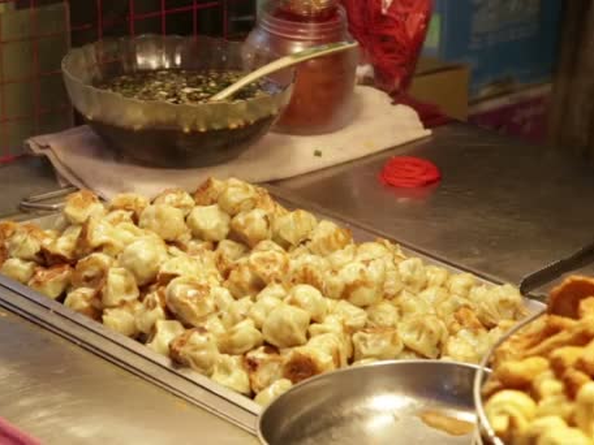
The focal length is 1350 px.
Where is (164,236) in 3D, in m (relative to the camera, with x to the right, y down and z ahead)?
(-0.16, 0.02, 1.65)

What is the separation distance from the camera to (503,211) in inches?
75.0

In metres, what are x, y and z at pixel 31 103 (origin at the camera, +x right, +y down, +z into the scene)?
(-0.42, -0.19, 2.11)

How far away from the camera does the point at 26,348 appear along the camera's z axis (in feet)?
4.75

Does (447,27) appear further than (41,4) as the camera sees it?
Yes

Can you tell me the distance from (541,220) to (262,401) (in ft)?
2.23

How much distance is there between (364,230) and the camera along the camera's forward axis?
1785mm

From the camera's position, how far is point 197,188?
1842mm

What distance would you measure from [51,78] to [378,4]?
526mm

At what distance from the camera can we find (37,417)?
131cm

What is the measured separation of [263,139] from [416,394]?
874 mm

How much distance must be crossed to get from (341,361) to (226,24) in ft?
3.26

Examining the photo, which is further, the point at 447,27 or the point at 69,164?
the point at 447,27

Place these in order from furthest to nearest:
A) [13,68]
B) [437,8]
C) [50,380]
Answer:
[437,8], [13,68], [50,380]

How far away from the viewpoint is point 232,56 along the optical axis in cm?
206

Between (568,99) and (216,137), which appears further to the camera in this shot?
(568,99)

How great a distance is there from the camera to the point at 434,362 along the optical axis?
4.07ft

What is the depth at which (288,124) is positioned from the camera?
2092 mm

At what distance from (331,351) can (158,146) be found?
59cm

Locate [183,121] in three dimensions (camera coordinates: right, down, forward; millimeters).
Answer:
(-156, -138, 1834)

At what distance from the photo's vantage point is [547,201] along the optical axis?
1.95 metres

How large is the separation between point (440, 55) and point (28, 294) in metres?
1.76

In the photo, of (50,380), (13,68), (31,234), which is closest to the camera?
(50,380)
